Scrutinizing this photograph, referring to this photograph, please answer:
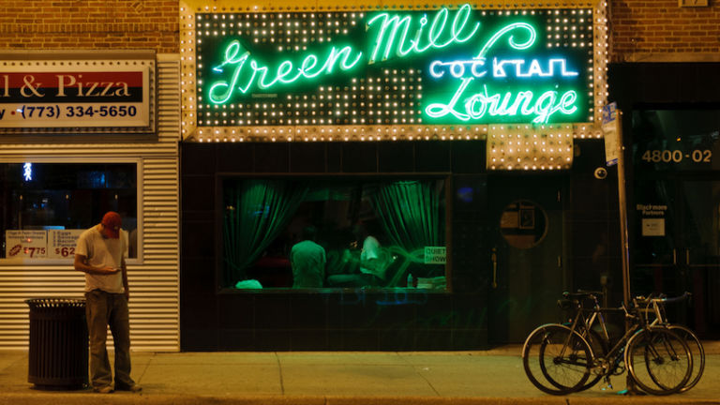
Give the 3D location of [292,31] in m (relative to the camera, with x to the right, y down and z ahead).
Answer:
(-0.92, -2.32, 10.56)

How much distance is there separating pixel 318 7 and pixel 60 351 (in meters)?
5.53

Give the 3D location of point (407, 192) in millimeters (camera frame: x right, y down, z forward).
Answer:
(652, -136, 10742)

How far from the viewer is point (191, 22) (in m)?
10.5

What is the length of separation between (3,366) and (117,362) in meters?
2.36

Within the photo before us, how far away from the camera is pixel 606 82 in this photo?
10516mm

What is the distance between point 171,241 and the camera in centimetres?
1041

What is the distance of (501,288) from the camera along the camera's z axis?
10781 mm

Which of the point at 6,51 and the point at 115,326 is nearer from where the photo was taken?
the point at 115,326

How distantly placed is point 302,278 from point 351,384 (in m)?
2.55

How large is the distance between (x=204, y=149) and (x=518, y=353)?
16.3 feet

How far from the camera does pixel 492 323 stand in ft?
35.4

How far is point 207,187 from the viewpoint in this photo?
10.4 meters

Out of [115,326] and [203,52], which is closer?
[115,326]

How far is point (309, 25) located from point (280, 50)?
52 centimetres

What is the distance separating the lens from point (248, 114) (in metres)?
10.5

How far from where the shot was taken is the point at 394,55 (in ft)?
34.6

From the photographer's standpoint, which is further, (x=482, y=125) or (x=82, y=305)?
(x=482, y=125)

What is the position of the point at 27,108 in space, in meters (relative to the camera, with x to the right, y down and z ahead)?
(-4.44, -1.26, 10.41)

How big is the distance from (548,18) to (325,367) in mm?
5528

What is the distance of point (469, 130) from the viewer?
10500 mm
